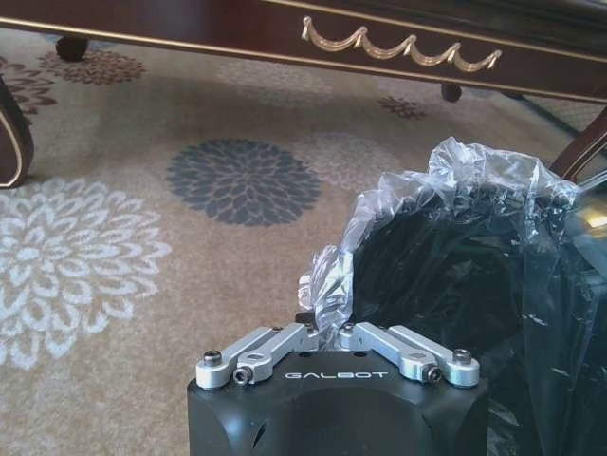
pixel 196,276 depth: 0.673 m.
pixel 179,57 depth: 1.432 m.
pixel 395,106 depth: 1.511 m.
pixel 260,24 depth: 0.652 m.
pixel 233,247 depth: 0.747 m.
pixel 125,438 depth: 0.464 m.
